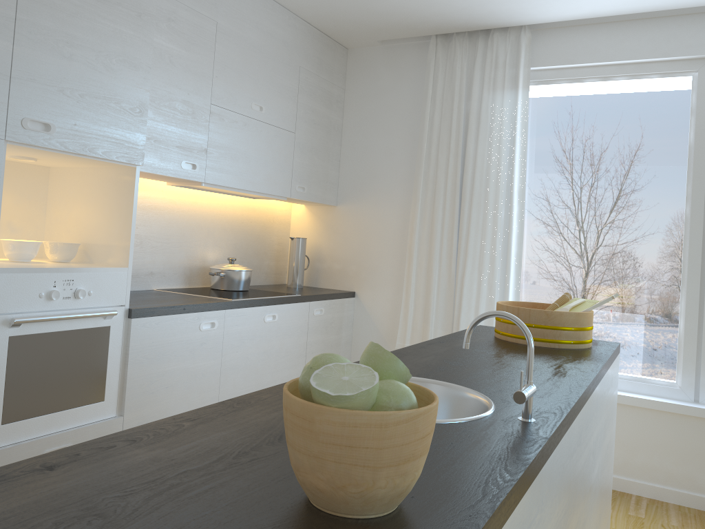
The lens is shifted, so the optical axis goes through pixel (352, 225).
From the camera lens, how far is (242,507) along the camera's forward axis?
29.6 inches

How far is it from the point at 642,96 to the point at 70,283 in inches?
127

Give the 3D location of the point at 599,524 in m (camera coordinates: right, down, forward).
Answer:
(0.85, 1.03, 2.10)

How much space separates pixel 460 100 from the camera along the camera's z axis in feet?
13.0

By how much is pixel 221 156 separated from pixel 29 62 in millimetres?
1272

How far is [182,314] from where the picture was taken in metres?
2.80

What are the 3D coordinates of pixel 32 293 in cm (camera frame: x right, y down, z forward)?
(-114, 24, 217)

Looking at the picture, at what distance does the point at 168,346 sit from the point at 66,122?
1.07m

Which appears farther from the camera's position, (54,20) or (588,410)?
(54,20)

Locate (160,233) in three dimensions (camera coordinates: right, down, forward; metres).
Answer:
(-1.09, 0.04, 3.45)

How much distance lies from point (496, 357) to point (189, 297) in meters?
1.75

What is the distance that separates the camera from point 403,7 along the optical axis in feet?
11.9

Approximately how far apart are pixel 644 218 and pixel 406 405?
3.24m

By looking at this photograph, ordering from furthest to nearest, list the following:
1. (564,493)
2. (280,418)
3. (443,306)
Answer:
(443,306), (564,493), (280,418)

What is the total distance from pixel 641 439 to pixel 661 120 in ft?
5.96

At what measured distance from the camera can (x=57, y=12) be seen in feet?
7.15

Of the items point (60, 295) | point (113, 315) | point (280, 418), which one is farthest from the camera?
point (113, 315)

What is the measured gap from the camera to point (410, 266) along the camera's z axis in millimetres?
4032

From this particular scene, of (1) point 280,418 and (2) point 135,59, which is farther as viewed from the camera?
(2) point 135,59

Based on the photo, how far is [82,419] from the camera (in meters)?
2.38

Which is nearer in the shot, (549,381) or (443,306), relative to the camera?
(549,381)

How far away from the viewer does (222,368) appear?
3.07 meters

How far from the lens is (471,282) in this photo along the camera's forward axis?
12.5 ft
